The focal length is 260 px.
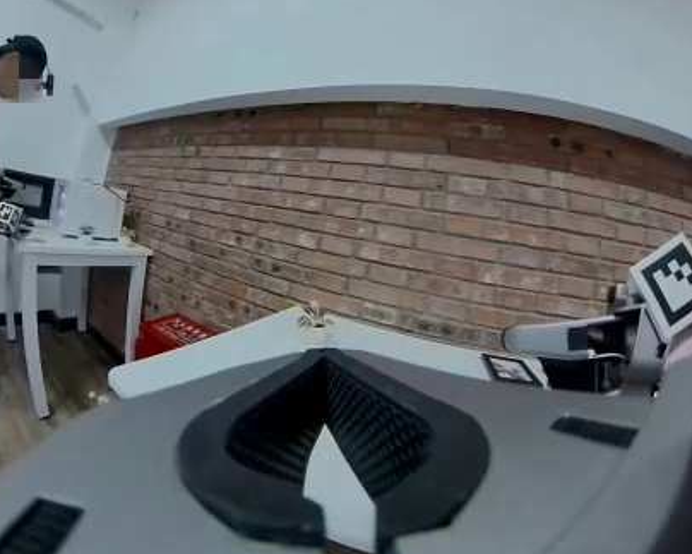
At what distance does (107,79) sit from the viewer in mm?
977

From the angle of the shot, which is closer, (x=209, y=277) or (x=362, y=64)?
(x=362, y=64)

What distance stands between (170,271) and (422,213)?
1068mm

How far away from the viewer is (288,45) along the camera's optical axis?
2.085 feet

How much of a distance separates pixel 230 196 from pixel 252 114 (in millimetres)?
354

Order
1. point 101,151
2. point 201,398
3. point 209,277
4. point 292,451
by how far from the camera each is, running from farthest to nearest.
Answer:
point 101,151, point 209,277, point 292,451, point 201,398

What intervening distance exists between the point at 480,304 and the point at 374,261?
0.323 metres

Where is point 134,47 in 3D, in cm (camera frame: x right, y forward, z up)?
(-136.8, 90.5, 141.5)

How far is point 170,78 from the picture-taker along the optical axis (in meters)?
0.803

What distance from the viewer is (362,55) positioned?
58.0 centimetres

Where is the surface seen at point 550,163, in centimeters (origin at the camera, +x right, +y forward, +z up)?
(60.3, 60.5, 29.0)

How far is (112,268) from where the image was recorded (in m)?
1.161

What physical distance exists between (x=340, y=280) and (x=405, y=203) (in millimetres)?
305

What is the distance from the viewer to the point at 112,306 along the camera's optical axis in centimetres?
118.2

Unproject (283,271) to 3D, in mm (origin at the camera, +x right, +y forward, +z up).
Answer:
(-209, 857, 13)

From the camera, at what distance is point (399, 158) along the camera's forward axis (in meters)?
0.722

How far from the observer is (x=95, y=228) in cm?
83.4

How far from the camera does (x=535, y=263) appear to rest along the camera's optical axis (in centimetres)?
65.0

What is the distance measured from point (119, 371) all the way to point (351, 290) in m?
0.616

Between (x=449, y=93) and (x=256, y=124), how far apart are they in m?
0.714

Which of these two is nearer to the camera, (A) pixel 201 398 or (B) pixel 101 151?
(A) pixel 201 398

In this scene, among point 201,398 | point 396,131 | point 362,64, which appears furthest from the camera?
point 396,131
